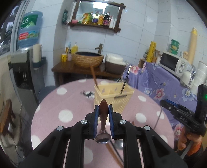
### farther from camera: the pink polka-dot tablecloth at (72, 103) or the cream plastic utensil caddy at (114, 97)?
pink polka-dot tablecloth

### Could you estimate how far the small metal-bowled spoon at (103, 117) is from the camera, in inches? Number only.
4.7

### Find out if the point at (125, 52) is farther than 60 inches from the camera
(yes/no)
No

### Checking: how far is the point at (120, 96) from my camera right now, in inches? Number only.
10.5

### How far is the point at (38, 115) from where the picture was taken, in inches? Number only.
10.2

### Along the viewing direction, how far away is the point at (138, 43), in inches? Number only.
44.0

### How far from the pink polka-dot tablecloth at (72, 103) is the cream plastic utensil caddy at (114, 97), in inches? Number only.
9.5

